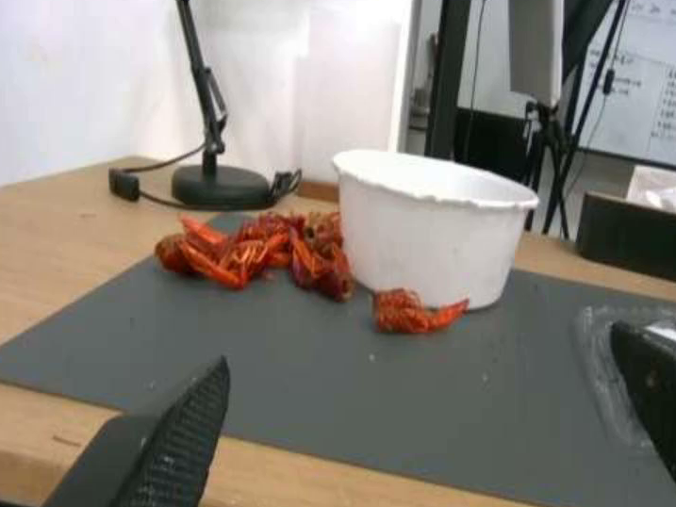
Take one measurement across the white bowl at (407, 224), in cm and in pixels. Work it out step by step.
Actual size ≈ 18.3 cm
Edge pixels: (339, 206), (514, 254)
Size in the image = sqrt((514 - 339)^2 + (254 - 206)^2) = 181 px
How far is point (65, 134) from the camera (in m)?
0.87
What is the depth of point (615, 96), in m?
2.36
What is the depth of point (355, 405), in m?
0.31
